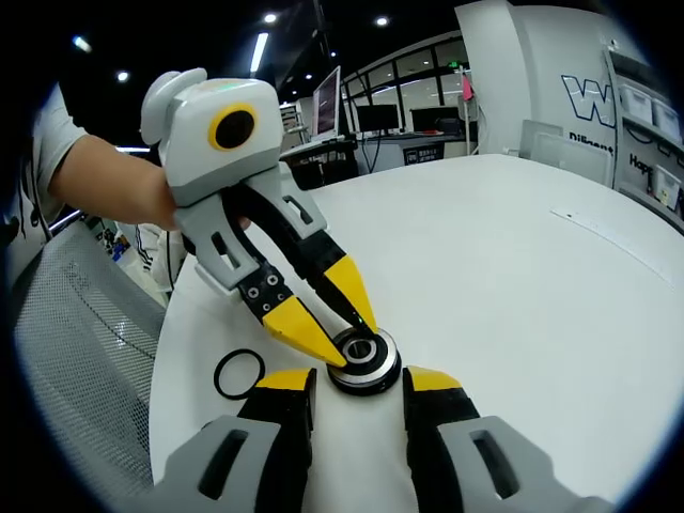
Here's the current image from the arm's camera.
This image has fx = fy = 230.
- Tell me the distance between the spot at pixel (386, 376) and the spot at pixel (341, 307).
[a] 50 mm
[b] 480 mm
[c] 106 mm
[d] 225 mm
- [a]
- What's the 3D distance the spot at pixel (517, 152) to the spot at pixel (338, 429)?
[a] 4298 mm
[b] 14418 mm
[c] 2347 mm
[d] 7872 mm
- [c]
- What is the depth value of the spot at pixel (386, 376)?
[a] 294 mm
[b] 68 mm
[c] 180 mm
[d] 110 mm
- [d]
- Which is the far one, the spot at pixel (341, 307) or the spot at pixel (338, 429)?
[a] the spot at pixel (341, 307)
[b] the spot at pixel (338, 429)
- [a]
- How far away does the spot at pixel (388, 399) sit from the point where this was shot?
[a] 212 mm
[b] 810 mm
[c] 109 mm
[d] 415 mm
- [c]
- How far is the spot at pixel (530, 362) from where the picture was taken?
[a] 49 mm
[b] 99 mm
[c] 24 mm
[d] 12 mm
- [b]
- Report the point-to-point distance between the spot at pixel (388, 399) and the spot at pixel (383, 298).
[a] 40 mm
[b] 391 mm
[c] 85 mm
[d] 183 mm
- [c]
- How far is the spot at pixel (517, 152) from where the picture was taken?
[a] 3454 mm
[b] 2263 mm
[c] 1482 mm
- [c]
